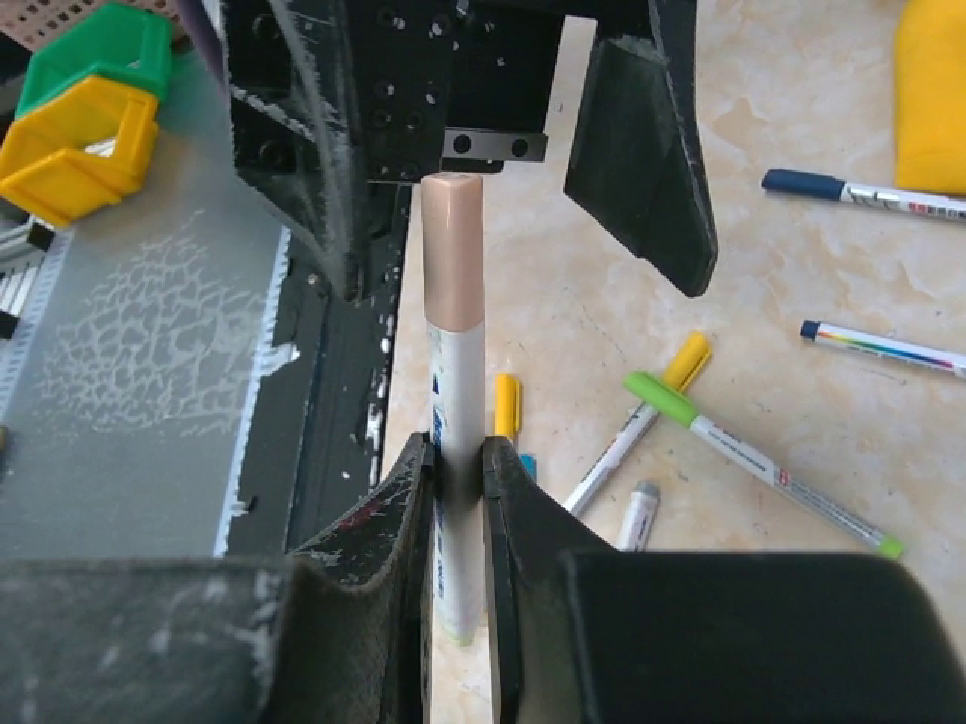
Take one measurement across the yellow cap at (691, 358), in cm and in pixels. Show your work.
Real size ≈ 3.1 cm
Opposite edges: (672, 385), (705, 339)
Size in the image = √((705 - 672)² + (385 - 339)²) = 57 px
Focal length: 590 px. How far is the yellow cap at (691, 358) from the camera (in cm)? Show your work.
Distance from the camera = focal length × real size / size in the image = 590 × 3.1 / 57 = 32.1 cm
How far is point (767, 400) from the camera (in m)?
0.301
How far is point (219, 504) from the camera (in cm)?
42.6
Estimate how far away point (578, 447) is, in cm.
33.5
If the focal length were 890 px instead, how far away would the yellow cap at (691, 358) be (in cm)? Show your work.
Distance from the camera = focal length × real size / size in the image = 890 × 3.1 / 57 = 48.4 cm
